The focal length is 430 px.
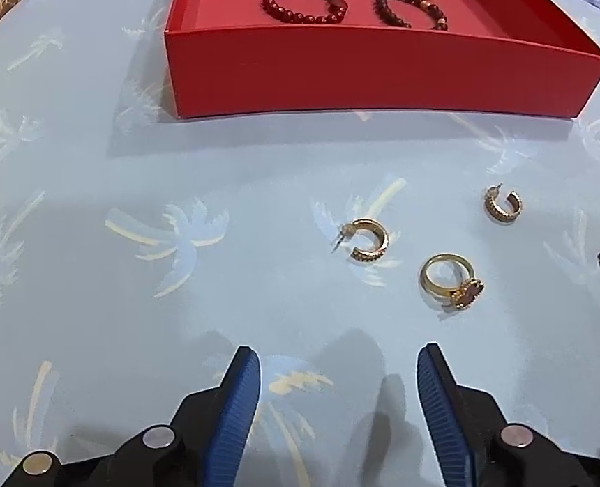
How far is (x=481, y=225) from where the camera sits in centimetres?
17.6

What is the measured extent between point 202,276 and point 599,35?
0.430 m

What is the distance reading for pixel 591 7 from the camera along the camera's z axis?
1.221 feet

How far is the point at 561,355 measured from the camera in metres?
0.143

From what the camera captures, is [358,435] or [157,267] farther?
[157,267]

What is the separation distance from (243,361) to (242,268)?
53 millimetres

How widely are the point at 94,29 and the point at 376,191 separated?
0.754ft

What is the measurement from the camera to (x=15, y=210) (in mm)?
166

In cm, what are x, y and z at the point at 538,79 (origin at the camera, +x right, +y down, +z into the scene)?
(12.8, -9.0, 19.5)

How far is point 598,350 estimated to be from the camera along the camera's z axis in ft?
0.474

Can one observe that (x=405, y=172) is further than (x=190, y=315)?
Yes

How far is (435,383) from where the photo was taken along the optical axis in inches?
3.97

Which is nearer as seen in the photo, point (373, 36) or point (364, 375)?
point (364, 375)

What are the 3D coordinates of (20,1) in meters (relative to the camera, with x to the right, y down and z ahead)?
(-0.270, -0.226, 0.294)

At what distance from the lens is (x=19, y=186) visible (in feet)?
0.568

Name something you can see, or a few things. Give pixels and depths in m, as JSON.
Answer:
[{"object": "red box", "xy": [384, 72], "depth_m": 0.188}, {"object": "round table", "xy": [56, 279], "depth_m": 0.150}, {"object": "red stone", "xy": [450, 281], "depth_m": 0.160}]

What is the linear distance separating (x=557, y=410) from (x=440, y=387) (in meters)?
0.076

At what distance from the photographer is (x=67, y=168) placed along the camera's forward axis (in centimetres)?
18.0
